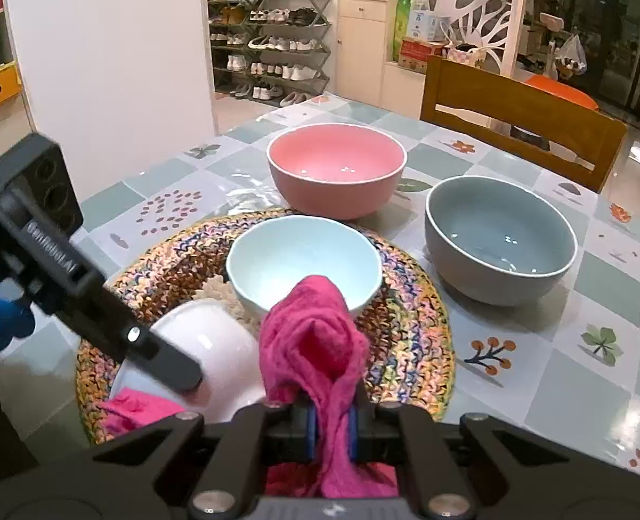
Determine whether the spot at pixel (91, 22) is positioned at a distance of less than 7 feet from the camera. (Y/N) Y
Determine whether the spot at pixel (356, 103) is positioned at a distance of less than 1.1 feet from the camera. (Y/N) N
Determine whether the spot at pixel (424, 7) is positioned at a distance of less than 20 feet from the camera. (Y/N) Y
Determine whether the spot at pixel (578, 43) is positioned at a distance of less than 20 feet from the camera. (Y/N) Y
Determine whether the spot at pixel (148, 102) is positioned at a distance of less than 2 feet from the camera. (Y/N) N
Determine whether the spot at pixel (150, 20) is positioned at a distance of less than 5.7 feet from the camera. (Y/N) Y
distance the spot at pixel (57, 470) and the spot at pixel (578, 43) 12.6 feet
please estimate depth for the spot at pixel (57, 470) 0.2 feet
